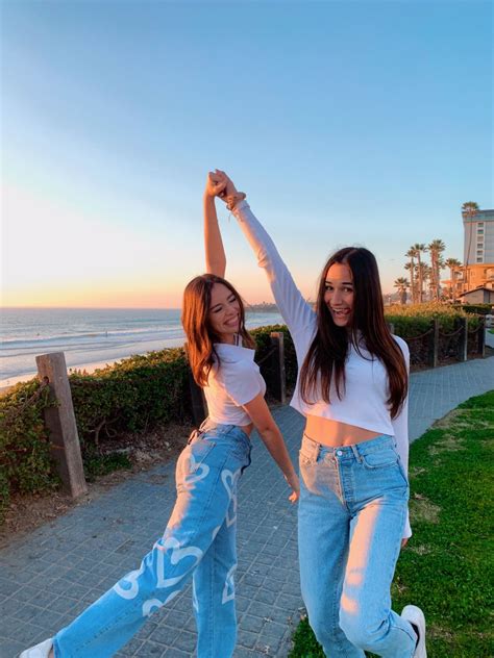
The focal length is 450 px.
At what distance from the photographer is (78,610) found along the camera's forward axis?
2.89 metres

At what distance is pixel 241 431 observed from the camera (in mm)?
2082

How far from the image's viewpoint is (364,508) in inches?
71.3

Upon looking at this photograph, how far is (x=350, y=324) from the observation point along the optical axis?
201 centimetres

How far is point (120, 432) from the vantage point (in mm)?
5562

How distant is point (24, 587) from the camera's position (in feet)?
10.2

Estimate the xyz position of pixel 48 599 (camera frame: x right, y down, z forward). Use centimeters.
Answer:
(-133, 181, 300)

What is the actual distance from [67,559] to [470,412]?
6869mm

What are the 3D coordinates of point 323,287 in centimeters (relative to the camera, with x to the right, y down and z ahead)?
(35, -19, 206)

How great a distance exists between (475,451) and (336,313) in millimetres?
4689

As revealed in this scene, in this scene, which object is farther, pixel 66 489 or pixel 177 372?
pixel 177 372

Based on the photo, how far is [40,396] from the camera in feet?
13.8

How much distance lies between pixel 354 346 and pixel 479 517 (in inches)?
114

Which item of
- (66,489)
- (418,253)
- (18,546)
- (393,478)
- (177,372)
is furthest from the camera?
(418,253)

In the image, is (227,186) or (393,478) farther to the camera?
(227,186)

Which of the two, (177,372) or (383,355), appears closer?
(383,355)

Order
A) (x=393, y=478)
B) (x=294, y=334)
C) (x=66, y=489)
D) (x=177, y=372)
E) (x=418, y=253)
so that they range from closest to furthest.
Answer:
(x=393, y=478), (x=294, y=334), (x=66, y=489), (x=177, y=372), (x=418, y=253)

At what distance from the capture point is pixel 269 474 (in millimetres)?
5262

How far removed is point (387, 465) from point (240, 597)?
70.6 inches

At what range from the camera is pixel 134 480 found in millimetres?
5012

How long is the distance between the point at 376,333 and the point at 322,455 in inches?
22.7

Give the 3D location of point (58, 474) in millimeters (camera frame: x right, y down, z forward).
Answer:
(-1868, 1443, 4453)

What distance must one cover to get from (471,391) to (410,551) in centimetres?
747
